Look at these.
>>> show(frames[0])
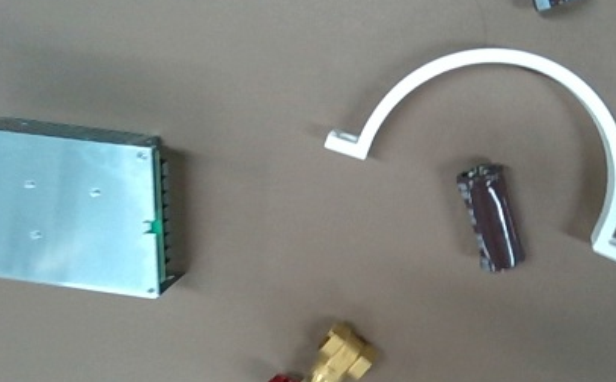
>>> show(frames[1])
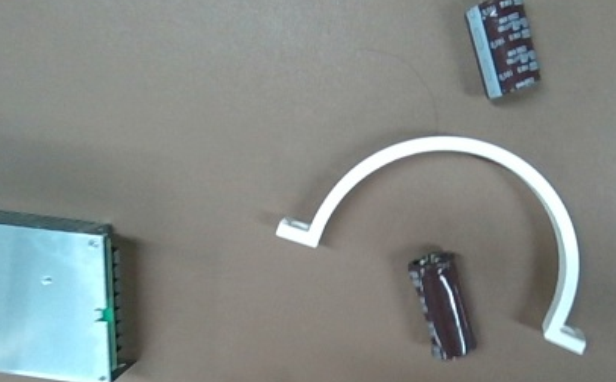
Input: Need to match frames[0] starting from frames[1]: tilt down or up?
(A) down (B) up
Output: A
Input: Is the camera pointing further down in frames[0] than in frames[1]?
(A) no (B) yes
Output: B
